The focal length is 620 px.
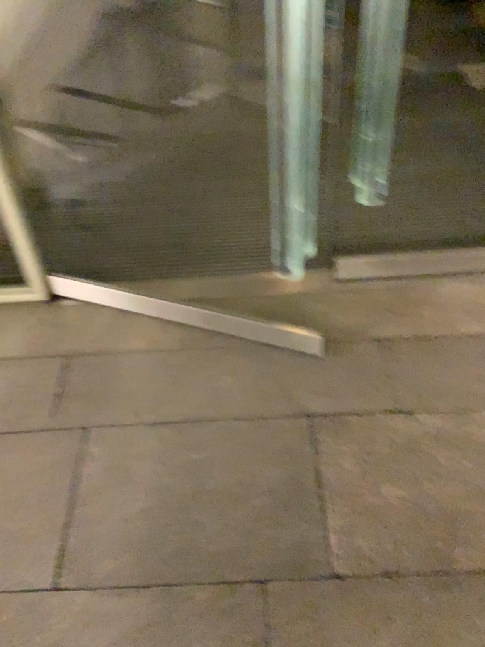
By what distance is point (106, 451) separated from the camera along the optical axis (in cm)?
207

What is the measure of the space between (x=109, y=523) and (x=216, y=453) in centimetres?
40

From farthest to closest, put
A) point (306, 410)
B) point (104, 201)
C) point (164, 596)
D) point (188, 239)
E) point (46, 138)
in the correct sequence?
point (46, 138) > point (104, 201) > point (188, 239) > point (306, 410) > point (164, 596)

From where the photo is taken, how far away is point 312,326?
8.06ft

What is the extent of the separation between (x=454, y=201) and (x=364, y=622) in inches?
83.1

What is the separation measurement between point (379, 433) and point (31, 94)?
12.1 feet

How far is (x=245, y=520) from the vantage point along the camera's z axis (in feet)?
6.14

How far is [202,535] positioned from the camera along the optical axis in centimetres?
184

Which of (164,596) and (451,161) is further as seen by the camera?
(451,161)

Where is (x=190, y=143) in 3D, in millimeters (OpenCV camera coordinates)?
(-308, -1074, 3664)

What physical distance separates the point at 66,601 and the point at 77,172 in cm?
246

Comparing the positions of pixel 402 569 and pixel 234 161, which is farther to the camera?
pixel 234 161

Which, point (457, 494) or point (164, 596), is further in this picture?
point (457, 494)

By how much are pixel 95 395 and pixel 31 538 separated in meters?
0.55

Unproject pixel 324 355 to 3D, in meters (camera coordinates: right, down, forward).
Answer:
(0.31, 0.12, 2.35)

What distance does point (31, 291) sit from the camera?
254 cm

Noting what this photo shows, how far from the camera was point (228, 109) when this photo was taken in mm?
3985

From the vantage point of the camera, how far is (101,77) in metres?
4.54

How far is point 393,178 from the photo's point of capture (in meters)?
3.25

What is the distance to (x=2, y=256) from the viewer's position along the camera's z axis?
2931 mm

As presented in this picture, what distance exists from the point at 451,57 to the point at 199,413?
11.5ft

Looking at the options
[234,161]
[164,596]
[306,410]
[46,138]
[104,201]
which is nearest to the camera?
[164,596]

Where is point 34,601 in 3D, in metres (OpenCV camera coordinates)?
(-0.57, 0.76, 1.72)
